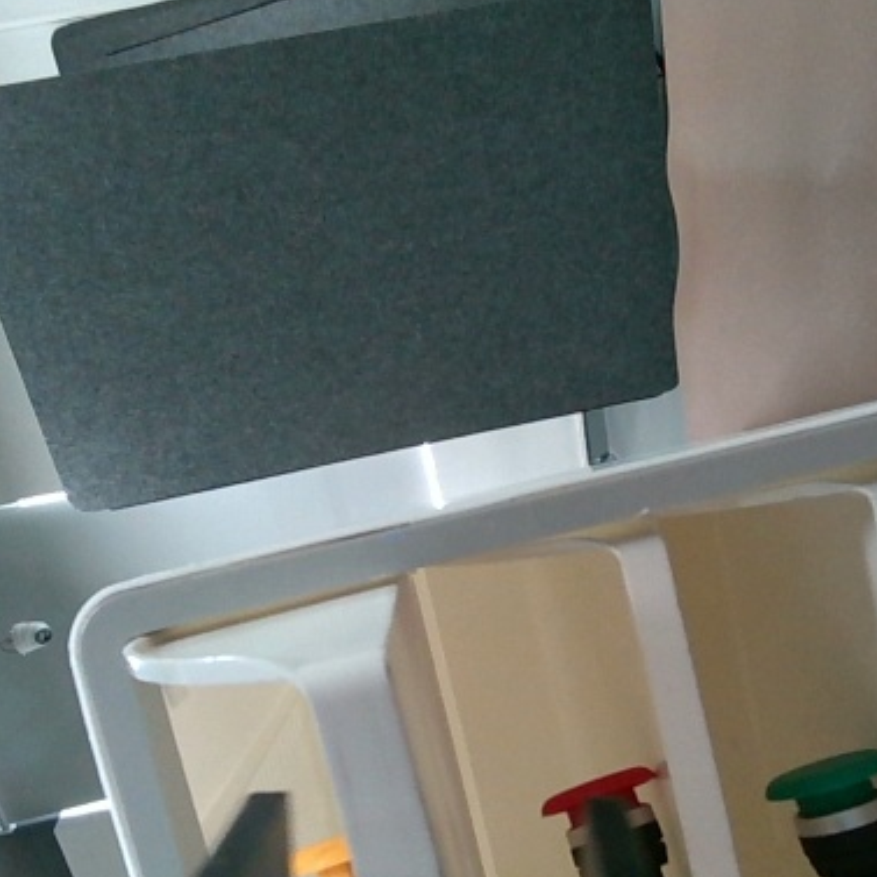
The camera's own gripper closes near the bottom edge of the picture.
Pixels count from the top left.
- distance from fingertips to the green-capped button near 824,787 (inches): 6
